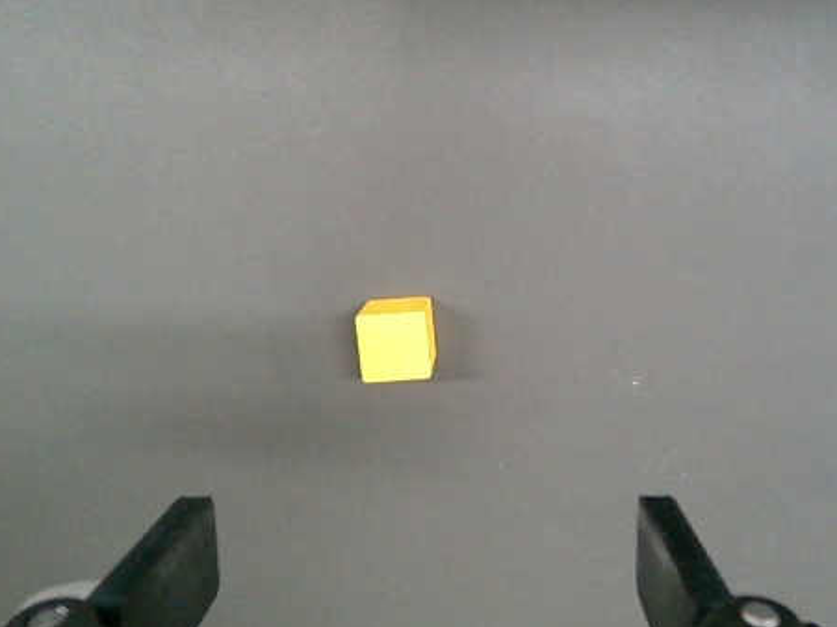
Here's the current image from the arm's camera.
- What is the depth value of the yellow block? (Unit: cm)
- 51.1 cm
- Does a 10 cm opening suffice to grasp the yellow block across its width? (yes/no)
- Yes
